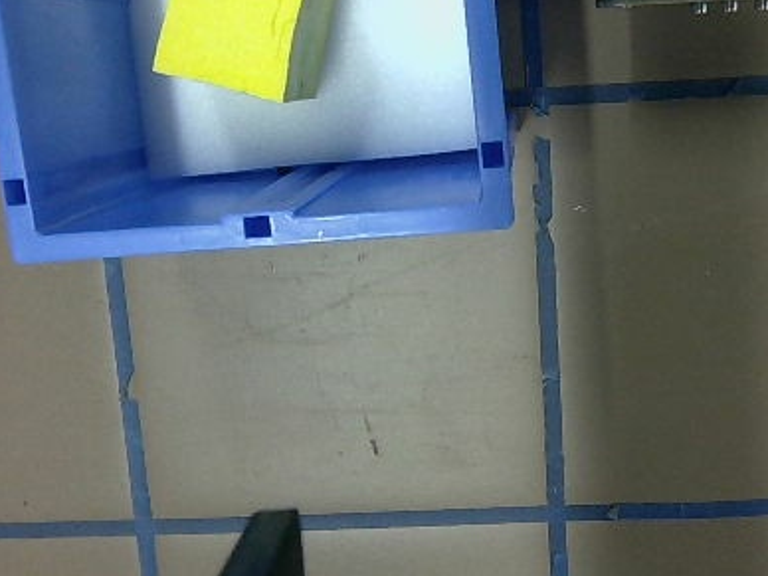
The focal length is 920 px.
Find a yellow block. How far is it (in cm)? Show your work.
Position in the image: (242, 24)
Opposite edges: (169, 1), (325, 39)
Span in the image = sqrt((325 - 169)**2 + (39 - 1)**2) = 161 px
Actual span ~ 7.2 cm
Depth = focal length * actual span / span in the image = 920 * 7.2 / 161 = 41.1 cm
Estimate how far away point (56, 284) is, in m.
0.517
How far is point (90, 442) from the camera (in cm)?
53.1
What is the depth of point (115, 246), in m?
0.362
